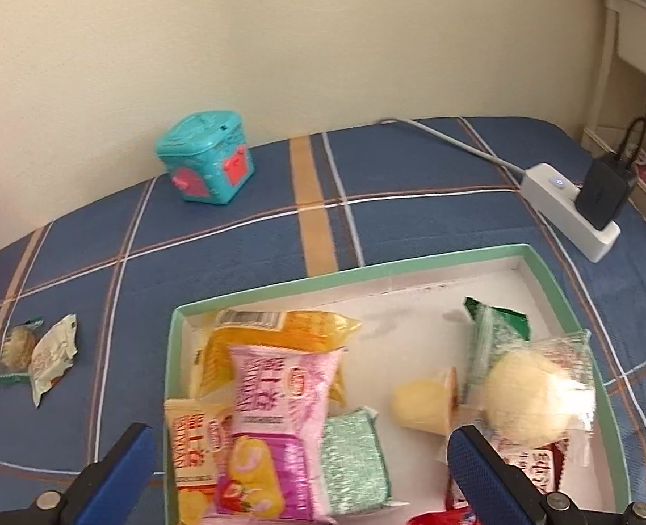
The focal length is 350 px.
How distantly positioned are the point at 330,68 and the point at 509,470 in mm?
429

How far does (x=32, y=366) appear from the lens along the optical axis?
0.806ft

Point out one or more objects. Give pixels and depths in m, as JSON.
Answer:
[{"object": "tray", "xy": [426, 321], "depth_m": 0.247}]

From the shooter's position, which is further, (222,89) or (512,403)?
(222,89)

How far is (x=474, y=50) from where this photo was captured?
14.70 inches

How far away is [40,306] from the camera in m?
0.313

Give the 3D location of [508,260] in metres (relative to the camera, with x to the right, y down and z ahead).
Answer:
(0.153, -0.007, 0.261)

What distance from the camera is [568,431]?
0.130 metres

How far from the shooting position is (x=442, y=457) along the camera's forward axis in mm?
184

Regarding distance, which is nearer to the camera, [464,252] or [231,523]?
[231,523]

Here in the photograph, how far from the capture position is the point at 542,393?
0.133 m

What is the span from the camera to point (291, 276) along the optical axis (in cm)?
28.8

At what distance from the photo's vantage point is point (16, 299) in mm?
331

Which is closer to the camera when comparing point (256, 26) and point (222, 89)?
point (256, 26)

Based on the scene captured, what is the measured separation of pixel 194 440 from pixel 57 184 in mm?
454

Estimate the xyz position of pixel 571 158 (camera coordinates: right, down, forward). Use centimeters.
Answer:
(34.2, -16.0, 38.0)

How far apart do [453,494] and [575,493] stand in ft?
0.334

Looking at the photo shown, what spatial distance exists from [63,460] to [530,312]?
0.408 m
